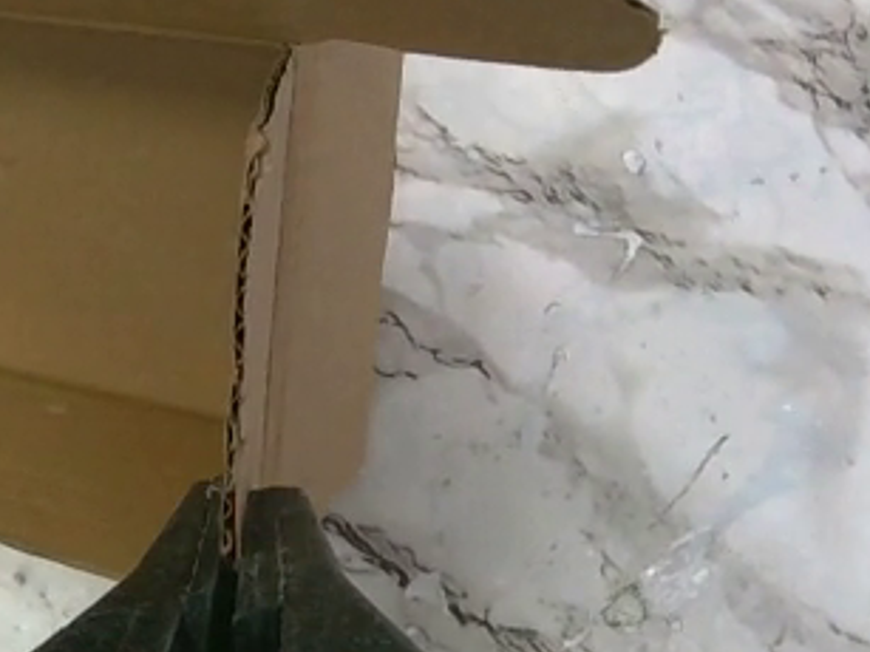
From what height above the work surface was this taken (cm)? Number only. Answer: 25.7
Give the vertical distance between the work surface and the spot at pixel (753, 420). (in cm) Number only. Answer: 0.0
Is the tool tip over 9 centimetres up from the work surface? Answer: yep
